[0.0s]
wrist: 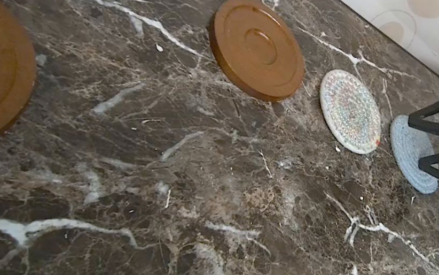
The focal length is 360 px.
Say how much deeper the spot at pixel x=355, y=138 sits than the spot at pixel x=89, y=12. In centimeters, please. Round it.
9cm
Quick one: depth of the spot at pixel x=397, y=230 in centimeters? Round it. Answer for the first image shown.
39cm
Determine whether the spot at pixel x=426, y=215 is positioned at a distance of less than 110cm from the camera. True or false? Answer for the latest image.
True
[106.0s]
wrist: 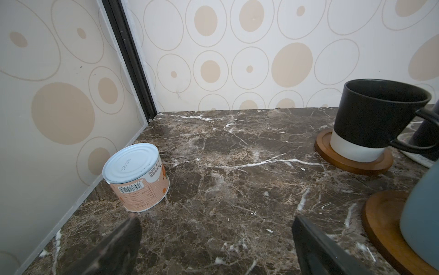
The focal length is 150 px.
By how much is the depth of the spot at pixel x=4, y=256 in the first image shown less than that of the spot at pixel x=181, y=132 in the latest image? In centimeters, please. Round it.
15cm
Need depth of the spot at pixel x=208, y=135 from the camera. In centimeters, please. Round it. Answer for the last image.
36cm
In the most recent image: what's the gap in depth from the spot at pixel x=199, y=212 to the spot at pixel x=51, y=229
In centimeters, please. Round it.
4cm
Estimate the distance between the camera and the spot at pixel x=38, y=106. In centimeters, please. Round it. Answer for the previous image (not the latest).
27cm
